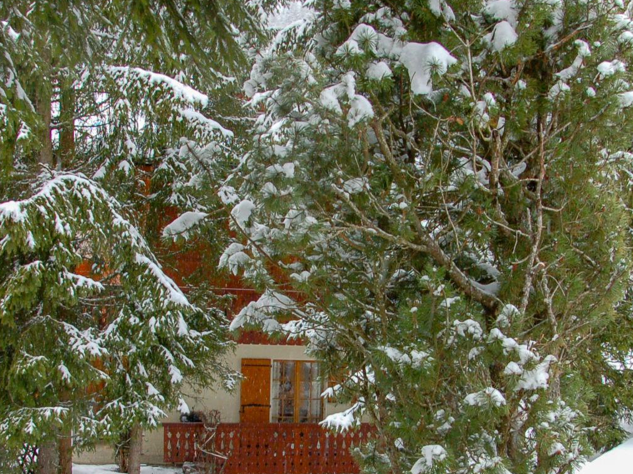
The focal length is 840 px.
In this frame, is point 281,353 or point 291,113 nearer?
point 291,113

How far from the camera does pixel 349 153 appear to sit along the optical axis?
4.85 meters

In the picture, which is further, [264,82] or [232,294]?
[232,294]

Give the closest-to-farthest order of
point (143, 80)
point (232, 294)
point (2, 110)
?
1. point (2, 110)
2. point (143, 80)
3. point (232, 294)

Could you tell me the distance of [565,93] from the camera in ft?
15.4

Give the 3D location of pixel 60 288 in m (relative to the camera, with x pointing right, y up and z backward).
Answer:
(-2.97, -0.62, -9.88)

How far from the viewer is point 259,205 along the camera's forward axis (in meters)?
5.03

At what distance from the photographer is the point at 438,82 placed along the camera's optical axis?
4677 mm

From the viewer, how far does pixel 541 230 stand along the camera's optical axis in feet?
15.5

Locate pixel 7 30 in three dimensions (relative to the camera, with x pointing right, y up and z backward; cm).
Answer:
(-160, 106, -458)

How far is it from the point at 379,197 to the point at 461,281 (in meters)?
0.68

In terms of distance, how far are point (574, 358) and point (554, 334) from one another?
1.90 feet

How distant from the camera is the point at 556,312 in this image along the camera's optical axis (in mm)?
4882

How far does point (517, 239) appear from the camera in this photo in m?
4.82

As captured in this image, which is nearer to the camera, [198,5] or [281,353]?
[198,5]

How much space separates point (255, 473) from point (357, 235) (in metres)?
9.42

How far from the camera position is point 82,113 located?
11.7 meters

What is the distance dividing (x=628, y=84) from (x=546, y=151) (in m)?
0.71

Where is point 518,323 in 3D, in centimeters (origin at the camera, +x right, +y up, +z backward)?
(113, -48, -461)

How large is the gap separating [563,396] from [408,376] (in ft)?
3.21

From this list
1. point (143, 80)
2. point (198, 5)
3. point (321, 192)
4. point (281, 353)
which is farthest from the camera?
point (281, 353)

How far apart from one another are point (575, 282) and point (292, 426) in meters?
9.70

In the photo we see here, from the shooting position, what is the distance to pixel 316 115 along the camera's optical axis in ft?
15.7
